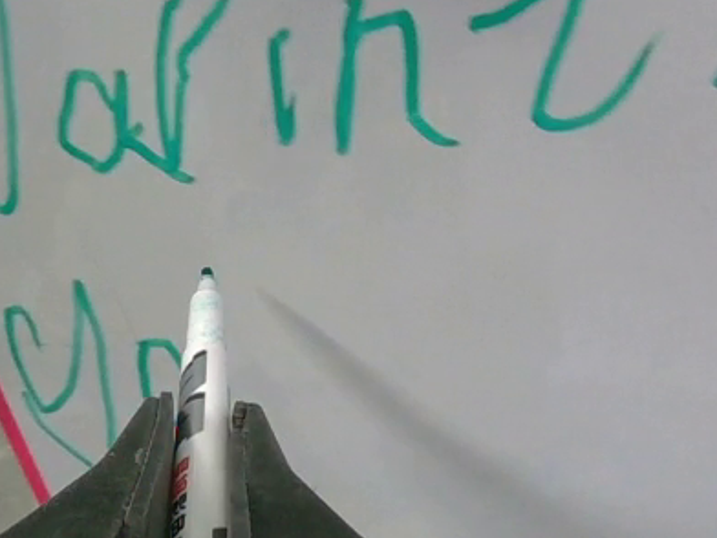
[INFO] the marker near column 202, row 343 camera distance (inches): 6.2
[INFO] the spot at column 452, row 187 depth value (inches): 7.5
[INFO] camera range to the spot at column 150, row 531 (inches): 3.7
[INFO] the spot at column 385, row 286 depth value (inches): 8.0
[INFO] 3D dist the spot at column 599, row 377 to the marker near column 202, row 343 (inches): 4.3
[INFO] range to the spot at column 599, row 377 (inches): 8.4
